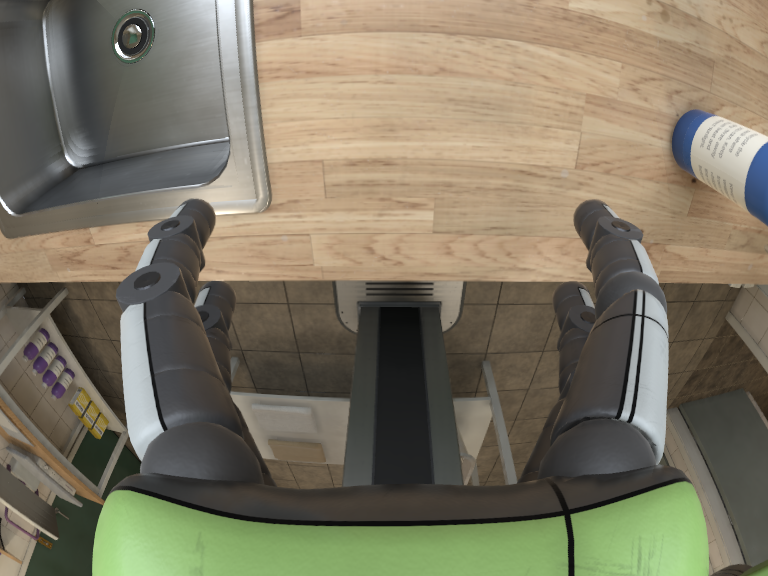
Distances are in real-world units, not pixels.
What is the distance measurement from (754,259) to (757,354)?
6.120 feet

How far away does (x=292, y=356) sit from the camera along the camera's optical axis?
1.81 m

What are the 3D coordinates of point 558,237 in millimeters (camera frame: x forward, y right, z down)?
(395, 203, -59)

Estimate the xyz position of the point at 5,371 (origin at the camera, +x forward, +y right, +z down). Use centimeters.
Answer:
(144.1, -244.5, 53.9)

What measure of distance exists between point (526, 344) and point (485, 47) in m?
1.66

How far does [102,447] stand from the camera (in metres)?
2.33

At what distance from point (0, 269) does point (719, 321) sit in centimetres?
313.1

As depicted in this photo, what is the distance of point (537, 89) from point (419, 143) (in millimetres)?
131

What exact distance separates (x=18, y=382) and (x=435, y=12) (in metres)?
2.93

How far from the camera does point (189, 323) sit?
0.07m

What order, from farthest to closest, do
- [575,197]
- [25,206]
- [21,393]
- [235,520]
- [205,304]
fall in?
[21,393]
[25,206]
[575,197]
[205,304]
[235,520]

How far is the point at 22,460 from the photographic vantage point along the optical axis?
120.6 cm

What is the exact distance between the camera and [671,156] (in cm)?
32.4

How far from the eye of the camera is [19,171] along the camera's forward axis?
1.258 feet

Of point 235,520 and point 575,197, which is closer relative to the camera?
point 235,520

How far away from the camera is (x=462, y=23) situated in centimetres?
27.0

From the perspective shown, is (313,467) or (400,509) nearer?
(400,509)

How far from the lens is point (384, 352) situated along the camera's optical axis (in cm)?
109.1

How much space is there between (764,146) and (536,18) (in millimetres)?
245

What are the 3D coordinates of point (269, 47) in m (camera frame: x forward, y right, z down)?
(0.284, -0.107, -0.225)

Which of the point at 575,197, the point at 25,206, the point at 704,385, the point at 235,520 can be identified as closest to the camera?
the point at 235,520

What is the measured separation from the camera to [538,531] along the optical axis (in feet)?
0.09

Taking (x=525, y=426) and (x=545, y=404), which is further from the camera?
(x=525, y=426)
